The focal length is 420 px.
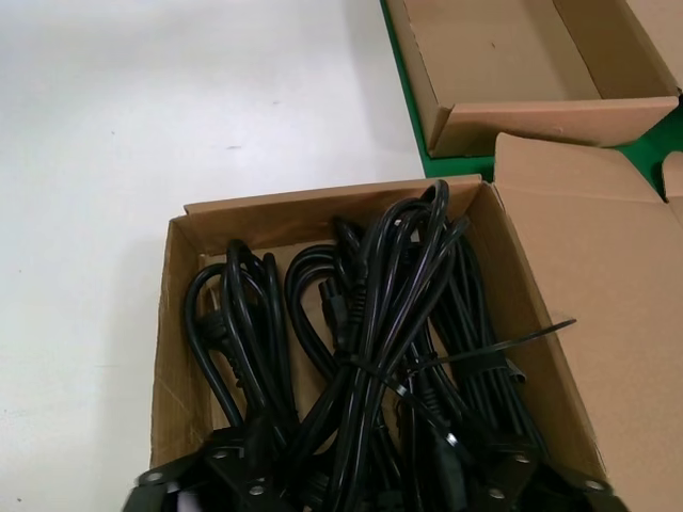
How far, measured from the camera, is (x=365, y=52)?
367 millimetres

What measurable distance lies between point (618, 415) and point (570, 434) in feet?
0.082

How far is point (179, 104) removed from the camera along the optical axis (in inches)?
12.84

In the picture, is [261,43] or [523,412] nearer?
[523,412]

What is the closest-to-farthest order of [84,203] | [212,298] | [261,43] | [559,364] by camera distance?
[559,364] < [212,298] < [84,203] < [261,43]

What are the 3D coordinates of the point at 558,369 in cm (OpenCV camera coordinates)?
(10.7, 5.5, 20.6)

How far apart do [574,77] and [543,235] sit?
0.225m

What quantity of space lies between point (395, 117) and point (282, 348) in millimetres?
214

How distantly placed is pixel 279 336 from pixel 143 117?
0.216 m

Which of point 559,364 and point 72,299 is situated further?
point 72,299

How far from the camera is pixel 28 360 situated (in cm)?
23.9

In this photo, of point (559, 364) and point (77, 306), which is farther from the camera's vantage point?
point (77, 306)

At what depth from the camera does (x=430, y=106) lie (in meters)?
0.296

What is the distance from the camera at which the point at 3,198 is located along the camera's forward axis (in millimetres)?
280

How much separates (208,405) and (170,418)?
36 millimetres

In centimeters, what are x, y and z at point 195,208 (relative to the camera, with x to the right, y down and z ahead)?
(-7.8, -2.7, 22.0)

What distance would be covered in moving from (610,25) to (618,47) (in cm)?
2.4

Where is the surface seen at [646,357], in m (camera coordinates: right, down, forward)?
(0.162, 0.053, 0.222)

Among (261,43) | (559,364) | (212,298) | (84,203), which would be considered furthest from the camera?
(261,43)

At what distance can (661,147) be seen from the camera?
346 millimetres

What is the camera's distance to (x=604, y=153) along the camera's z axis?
1.044 ft

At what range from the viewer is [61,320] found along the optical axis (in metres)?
0.249

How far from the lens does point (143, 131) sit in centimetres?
31.2
